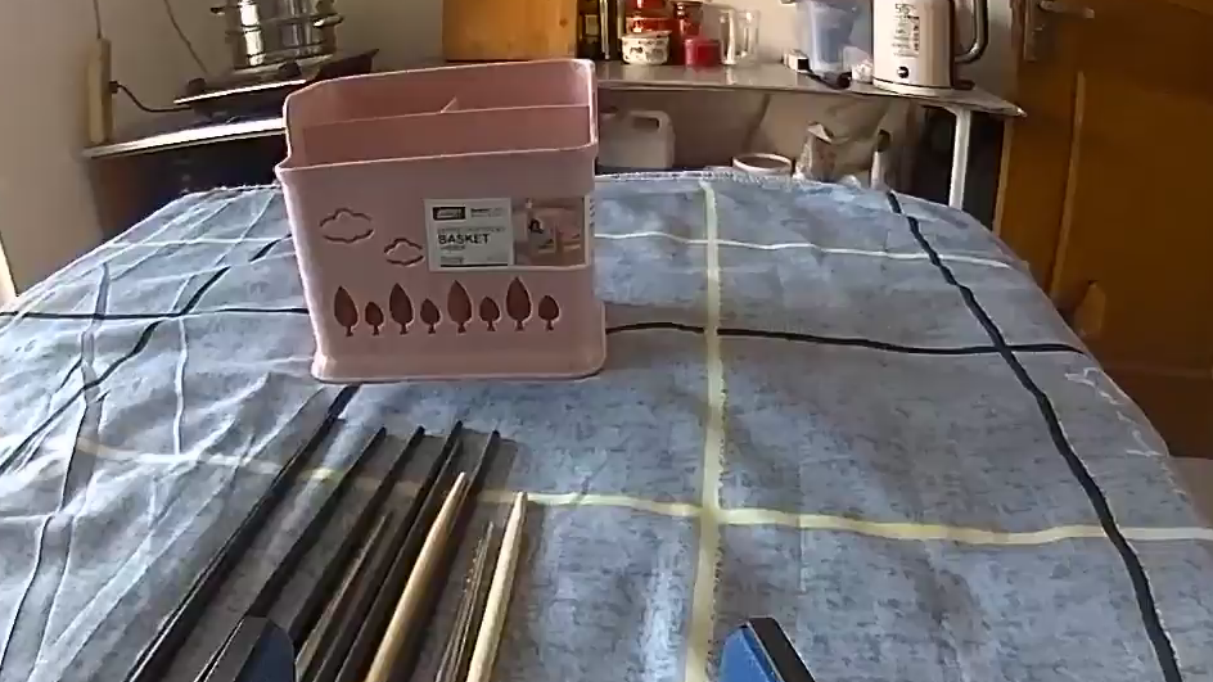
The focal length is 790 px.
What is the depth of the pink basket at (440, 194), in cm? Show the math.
Actual size ~ 14.0 cm
Opposite edges: (291, 229), (592, 217)
Size in pixels = sqrt((592 - 291)**2 + (229 - 217)**2) = 301 px
Depth = focal length * actual size / size in pixels = 790 * 14.0 / 301 = 36.7 cm
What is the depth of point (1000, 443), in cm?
28.9
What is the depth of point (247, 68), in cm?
146.1
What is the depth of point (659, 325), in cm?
41.1
